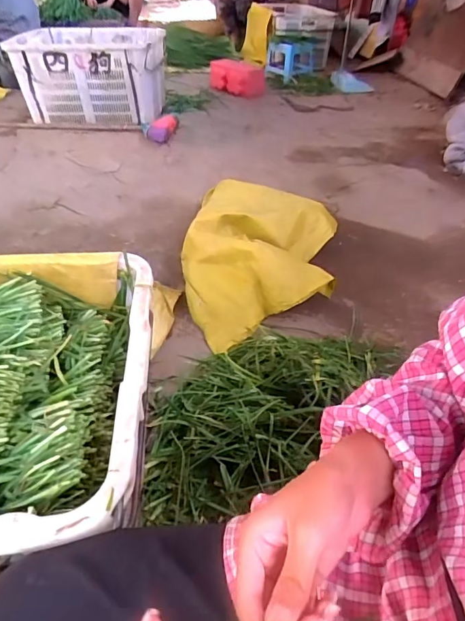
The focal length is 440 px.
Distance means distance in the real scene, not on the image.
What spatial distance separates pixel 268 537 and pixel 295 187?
65.87 inches

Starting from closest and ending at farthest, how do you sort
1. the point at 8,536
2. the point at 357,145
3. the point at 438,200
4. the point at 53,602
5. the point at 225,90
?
1. the point at 53,602
2. the point at 8,536
3. the point at 438,200
4. the point at 357,145
5. the point at 225,90

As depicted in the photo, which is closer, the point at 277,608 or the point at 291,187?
the point at 277,608

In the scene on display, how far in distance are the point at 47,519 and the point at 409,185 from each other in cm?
180.3

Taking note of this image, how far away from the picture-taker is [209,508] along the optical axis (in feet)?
2.565

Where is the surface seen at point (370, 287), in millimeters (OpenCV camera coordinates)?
(411, -69, 1299)

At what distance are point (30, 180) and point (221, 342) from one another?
114.4 cm

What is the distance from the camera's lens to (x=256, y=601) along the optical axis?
22.8 centimetres

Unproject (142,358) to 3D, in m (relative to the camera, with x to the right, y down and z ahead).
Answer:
(-0.118, 0.063, 0.585)

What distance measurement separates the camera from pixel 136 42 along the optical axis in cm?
192.1

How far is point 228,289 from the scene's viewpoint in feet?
3.759

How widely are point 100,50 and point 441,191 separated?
4.897ft

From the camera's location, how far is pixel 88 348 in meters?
0.702

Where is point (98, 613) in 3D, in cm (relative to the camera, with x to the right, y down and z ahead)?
(-10.8, 24.4, 36.3)

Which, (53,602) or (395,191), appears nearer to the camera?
(53,602)

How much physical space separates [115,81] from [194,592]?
196.0 centimetres

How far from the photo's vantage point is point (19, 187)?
1.696 metres

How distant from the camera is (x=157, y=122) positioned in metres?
1.977

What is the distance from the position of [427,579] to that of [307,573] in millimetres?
133

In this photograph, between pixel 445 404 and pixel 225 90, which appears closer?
pixel 445 404

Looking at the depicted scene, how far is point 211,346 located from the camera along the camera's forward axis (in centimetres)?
110.5

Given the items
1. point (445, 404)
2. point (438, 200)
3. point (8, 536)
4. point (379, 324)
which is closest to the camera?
point (445, 404)

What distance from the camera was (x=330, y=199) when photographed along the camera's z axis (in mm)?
1701
